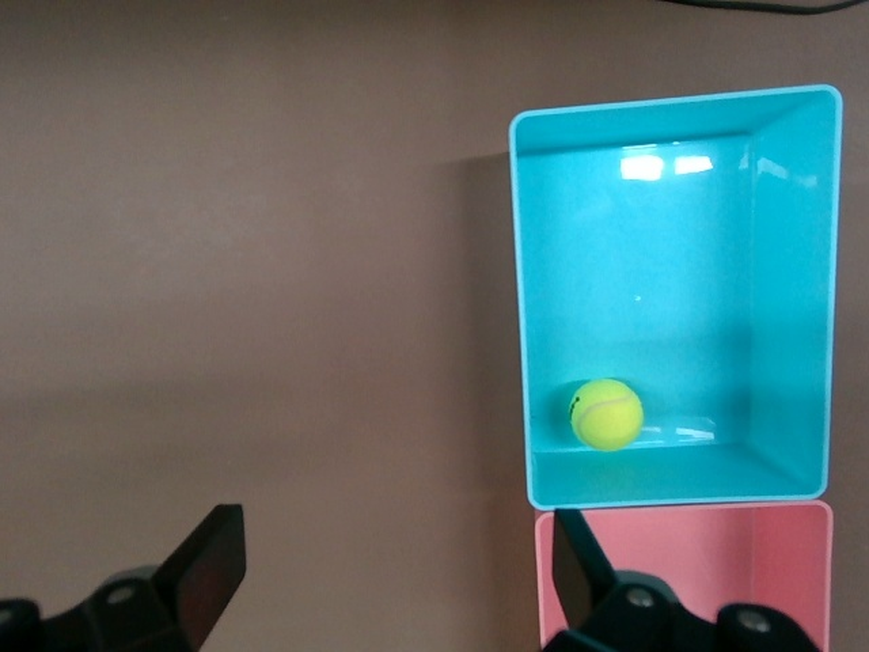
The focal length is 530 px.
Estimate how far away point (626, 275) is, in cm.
50.0
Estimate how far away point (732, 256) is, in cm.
49.0
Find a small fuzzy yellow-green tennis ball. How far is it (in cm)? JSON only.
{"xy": [604, 406], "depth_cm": 45.8}
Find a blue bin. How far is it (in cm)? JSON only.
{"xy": [674, 218], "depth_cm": 48.8}
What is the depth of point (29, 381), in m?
0.549
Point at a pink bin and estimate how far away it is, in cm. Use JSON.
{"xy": [720, 556], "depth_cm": 53.4}
